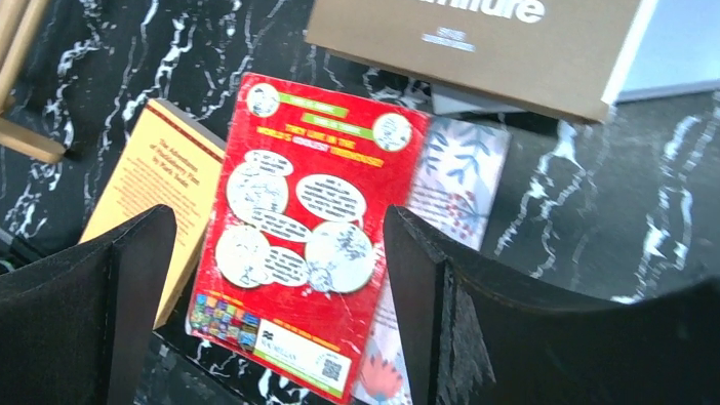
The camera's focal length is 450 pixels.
Give me the range from the camera to the red book at pixel [324, 146]. [centimeters]

29.1cm

On which side, left or right, of the fingers is the red book at pixel [324, 146]?

Right

